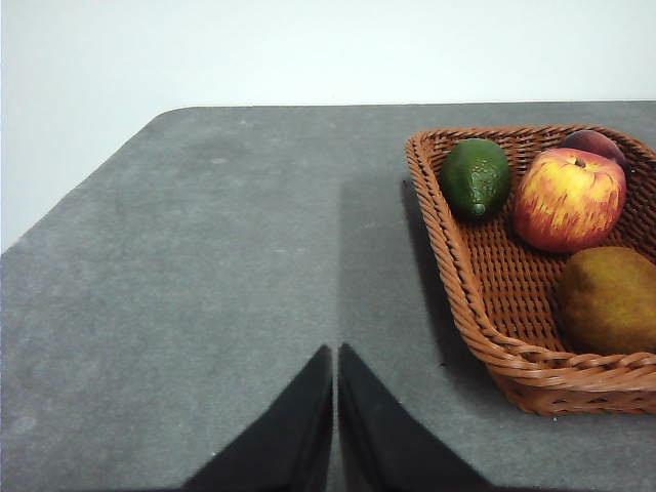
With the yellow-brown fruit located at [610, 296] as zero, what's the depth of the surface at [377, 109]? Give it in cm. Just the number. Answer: 44.5
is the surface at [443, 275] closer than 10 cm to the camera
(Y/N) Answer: N
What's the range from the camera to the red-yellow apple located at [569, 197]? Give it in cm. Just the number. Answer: 30.5
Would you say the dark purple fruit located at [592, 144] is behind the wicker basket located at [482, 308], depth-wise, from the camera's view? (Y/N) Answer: Y
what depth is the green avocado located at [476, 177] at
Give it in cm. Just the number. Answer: 35.6
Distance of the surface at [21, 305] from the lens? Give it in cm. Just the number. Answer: 32.3
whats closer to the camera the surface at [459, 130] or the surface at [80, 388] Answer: surface at [80, 388]
